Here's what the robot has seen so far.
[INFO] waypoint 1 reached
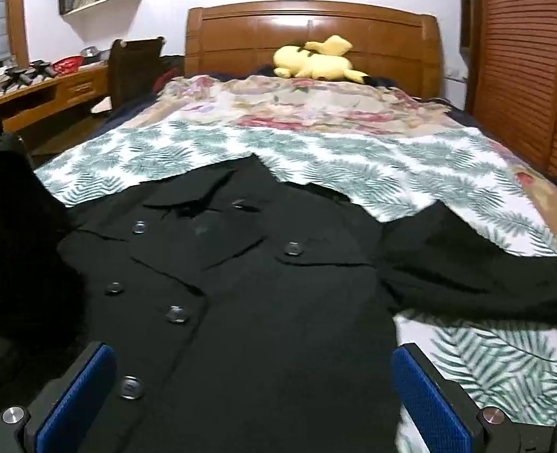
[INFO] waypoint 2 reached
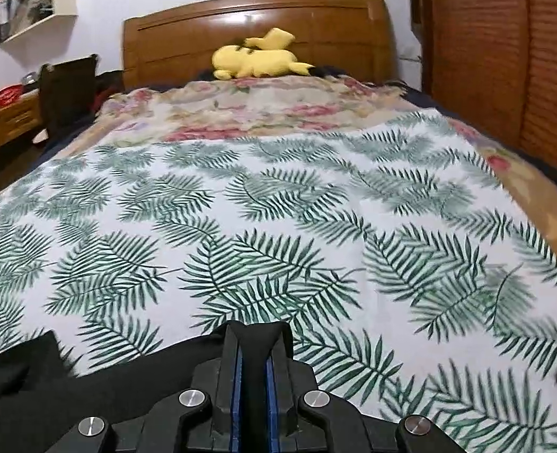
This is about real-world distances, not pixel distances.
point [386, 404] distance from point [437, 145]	0.563m
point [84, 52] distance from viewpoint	1.526m
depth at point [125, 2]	1.437m
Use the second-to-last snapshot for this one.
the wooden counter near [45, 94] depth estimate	1.097m
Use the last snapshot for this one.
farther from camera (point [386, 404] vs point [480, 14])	point [480, 14]
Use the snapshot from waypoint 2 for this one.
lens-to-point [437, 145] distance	0.619m
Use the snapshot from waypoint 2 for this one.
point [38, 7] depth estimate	1.224m
